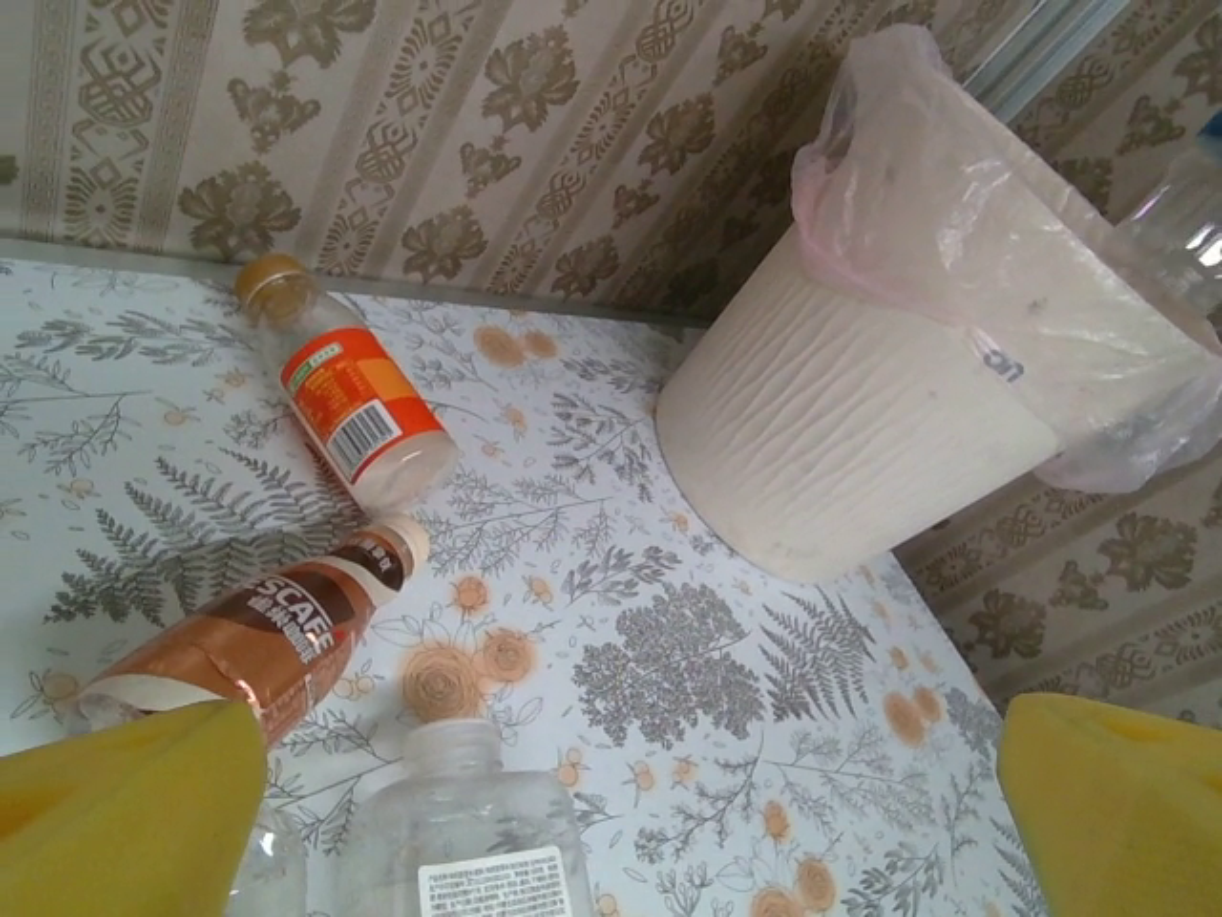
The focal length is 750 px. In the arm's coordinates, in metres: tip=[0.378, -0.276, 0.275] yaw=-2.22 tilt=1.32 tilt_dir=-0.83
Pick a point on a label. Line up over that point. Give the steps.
Label: at (524, 883)
Spot straight below the gripper: below the image
Offset right in the image ≈ 0.086 m
Offset up in the image ≈ 0.047 m
Image right, in the arm's axes = (cos(yaw), sin(yaw)) = (cos(-2.22), sin(-2.22)) = (-0.605, -0.797)
Image up, in the arm's axes = (-sin(yaw), cos(yaw)) = (0.797, -0.605)
Move = offset right × image right + offset up × image up = 0.086 × (-0.605, -0.797) + 0.047 × (0.797, -0.605) = (-0.015, -0.097) m
Target = tip + move = (0.378, -0.276) + (-0.015, -0.097) = (0.363, -0.373) m
Length of the move = √((-0.015)² + (-0.097)²) = 0.098 m
Lined up before the move (within 0.02 m)? 0.098 ≥ 0.02, so no
